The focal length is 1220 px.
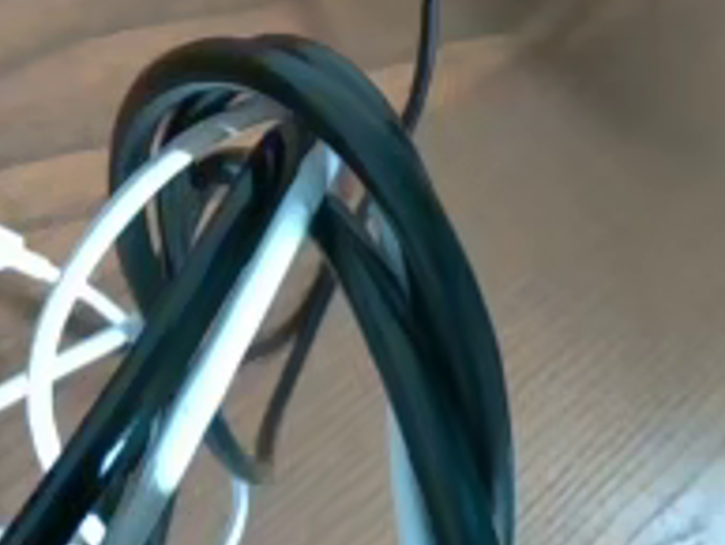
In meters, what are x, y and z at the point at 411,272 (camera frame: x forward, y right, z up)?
(0.098, 0.004, 0.000)

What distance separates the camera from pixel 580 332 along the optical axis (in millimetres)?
408

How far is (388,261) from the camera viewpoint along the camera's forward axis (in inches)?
3.94

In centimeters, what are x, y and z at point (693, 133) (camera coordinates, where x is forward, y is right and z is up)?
(48.0, 13.1, 5.5)

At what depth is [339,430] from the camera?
0.330 meters

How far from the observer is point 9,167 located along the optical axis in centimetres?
28.1

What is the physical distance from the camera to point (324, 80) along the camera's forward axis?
0.108m

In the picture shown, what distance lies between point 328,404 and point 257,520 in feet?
0.127

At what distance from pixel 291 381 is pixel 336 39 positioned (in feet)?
0.327

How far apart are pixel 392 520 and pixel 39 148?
134mm

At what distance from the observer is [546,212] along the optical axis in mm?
406

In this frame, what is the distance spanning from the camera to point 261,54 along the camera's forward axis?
0.113 meters

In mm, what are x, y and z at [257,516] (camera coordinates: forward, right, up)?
(306, -26, -61)

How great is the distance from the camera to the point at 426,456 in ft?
0.299

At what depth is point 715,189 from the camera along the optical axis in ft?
1.589

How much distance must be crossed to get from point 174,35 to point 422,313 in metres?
0.235
